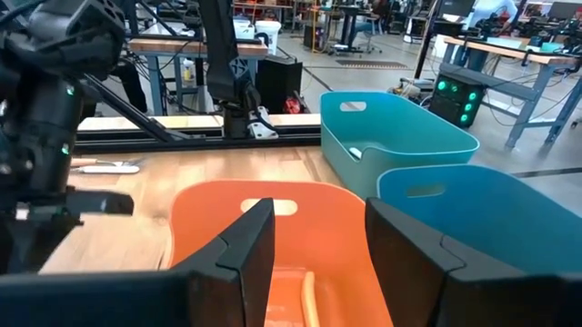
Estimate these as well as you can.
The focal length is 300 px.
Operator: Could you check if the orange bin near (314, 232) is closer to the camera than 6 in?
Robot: No
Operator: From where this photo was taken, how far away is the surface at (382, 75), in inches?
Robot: Approx. 168.5 in
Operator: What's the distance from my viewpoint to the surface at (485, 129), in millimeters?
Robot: Approx. 3100 mm
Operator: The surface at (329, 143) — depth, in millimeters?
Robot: Approx. 549 mm
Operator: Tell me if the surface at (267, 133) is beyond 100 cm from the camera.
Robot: No
